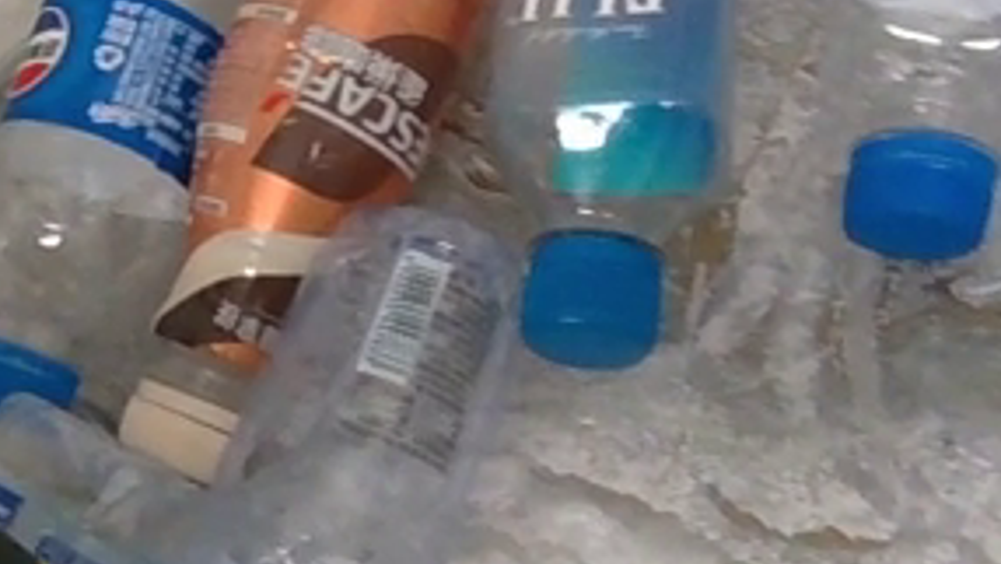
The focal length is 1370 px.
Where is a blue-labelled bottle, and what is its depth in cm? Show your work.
Position in the image: (617, 22)
Edge pixels: (500, 21), (734, 45)
Apparent size = sqrt((734 - 500)**2 + (45 - 21)**2) = 235 px
Actual size ~ 5.2 cm
Distance = focal length * actual size / apparent size = 1370 * 5.2 / 235 = 30.3 cm
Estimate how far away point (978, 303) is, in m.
0.308
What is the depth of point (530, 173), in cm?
30.9
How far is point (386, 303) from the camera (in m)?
0.297
